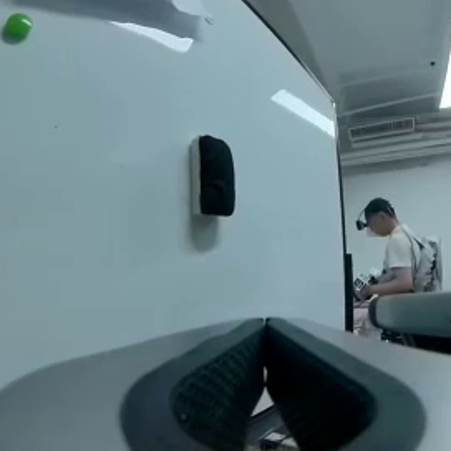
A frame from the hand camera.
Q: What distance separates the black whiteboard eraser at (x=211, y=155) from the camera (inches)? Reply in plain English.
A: Measured from the camera, the black whiteboard eraser at (x=211, y=155) is 12.5 inches away.
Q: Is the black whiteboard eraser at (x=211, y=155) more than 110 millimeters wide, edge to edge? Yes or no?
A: no
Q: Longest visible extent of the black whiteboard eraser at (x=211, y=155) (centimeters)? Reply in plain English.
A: From one end to the other, the black whiteboard eraser at (x=211, y=155) is roughly 10.1 centimeters.
